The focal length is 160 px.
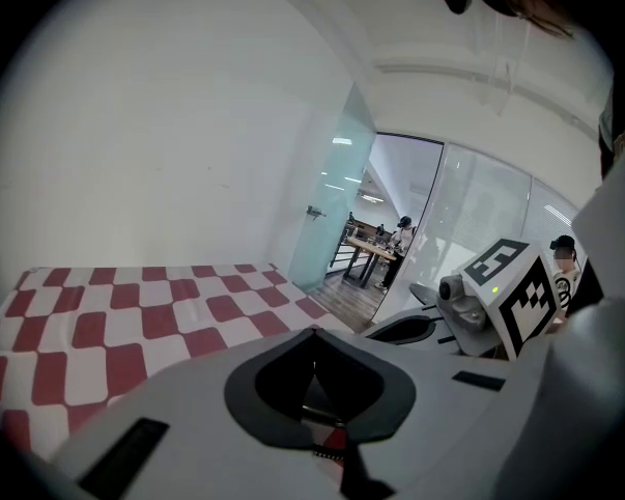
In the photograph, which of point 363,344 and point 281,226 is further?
point 281,226

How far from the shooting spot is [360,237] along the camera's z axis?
125.43 inches

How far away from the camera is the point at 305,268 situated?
1722 millimetres

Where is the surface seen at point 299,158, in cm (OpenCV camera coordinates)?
(-11.0, -74.9, 117.0)

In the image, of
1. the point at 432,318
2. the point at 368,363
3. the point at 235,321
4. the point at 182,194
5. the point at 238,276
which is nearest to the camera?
the point at 368,363

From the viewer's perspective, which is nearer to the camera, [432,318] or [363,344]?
[363,344]

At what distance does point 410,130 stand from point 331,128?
3.822 feet

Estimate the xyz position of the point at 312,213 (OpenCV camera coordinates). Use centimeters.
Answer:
(0.0, -32.9, 137.2)

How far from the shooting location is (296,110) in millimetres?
951

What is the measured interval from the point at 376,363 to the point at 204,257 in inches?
45.39

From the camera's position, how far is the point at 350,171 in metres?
1.65

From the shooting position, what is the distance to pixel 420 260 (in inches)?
61.17

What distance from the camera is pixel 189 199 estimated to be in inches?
28.71

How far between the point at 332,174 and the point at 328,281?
5.584 feet

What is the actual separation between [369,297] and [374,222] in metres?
1.86

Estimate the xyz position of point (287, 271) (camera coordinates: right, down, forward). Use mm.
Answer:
(-245, 210, 1522)

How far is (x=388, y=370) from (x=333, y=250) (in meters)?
2.05

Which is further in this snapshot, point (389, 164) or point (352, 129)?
point (389, 164)

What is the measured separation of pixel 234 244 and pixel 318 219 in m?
0.83

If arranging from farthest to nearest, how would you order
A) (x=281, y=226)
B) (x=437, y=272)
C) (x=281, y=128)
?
(x=437, y=272)
(x=281, y=226)
(x=281, y=128)

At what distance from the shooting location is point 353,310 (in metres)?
1.97

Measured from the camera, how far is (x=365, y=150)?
66.95 inches

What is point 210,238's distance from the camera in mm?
920
